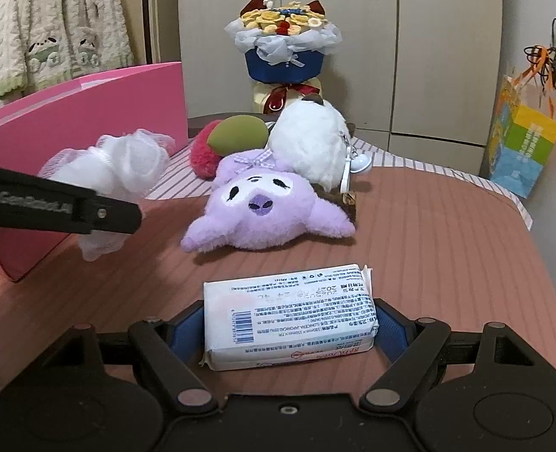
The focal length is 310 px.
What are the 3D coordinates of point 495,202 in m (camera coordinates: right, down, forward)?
(0.229, -0.026, 0.279)

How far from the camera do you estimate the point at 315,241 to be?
22.1 cm

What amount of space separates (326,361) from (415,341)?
7.0 centimetres

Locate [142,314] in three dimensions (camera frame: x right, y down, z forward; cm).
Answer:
(-7.7, 4.9, 16.4)

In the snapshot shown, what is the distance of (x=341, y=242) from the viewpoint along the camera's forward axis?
0.219 metres

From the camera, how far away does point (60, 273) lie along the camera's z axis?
189mm

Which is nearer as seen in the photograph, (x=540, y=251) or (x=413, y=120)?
(x=540, y=251)

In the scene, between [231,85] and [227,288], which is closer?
[227,288]

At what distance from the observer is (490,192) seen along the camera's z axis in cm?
30.0

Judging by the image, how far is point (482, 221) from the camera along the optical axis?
0.814 ft

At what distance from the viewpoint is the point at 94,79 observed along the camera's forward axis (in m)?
0.383

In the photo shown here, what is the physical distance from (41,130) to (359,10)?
3.006 feet

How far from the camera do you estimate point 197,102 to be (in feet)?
3.381

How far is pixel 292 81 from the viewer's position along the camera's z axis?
728mm

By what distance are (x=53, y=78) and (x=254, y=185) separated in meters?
1.019

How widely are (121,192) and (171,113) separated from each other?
21.6 cm

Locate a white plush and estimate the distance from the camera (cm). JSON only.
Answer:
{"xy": [314, 141], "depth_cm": 24.6}

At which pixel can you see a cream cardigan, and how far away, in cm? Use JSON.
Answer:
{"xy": [57, 17], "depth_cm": 69.3}

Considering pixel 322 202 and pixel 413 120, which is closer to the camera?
pixel 322 202

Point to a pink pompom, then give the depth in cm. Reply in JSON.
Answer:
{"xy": [205, 158], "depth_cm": 28.5}

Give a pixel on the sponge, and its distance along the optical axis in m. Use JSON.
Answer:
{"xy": [125, 167], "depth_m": 0.164}

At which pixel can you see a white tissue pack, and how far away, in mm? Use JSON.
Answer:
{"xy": [288, 312], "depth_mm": 122}

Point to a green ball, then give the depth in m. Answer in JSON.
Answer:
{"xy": [241, 137], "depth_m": 0.261}
